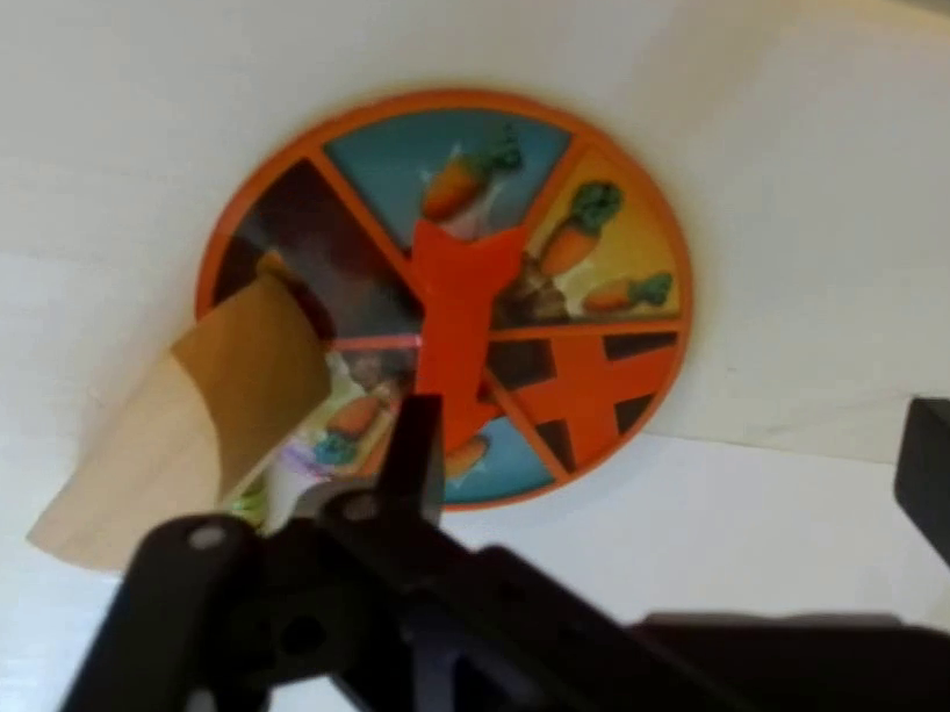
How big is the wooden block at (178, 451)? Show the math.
Physical span ≈ 6.3 cm
Edge pixels: (78, 566), (303, 310)
Apparent span = √((303 - 78)² + (566 - 310)²) = 341 px
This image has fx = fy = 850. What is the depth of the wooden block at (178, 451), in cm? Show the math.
Depth = focal length × physical span / apparent span = 850 × 6.3 / 341 = 15.7 cm
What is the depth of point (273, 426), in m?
0.15
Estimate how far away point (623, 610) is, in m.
0.23
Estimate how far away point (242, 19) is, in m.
0.13
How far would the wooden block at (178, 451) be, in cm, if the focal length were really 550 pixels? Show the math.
Depth = focal length × physical span / apparent span = 550 × 6.3 / 341 = 10.2 cm
